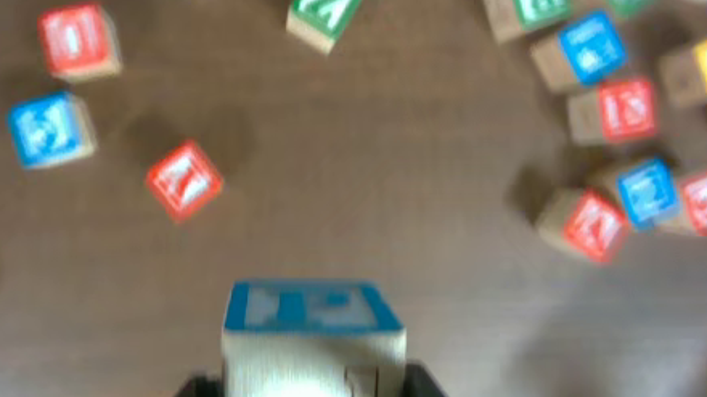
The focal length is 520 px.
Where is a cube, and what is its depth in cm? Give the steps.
Pixel: (53, 130)
Edges: (14, 142), (88, 120)
Span in pixels = sqrt((88 - 14)^2 + (142 - 120)^2) = 77 px
Real span: about 3.9 cm
Distance = focal length * real span / span in pixels = 520 * 3.9 / 77 = 26.3 cm
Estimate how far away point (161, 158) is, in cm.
30.9
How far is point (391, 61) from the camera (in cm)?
31.3
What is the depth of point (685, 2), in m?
0.322
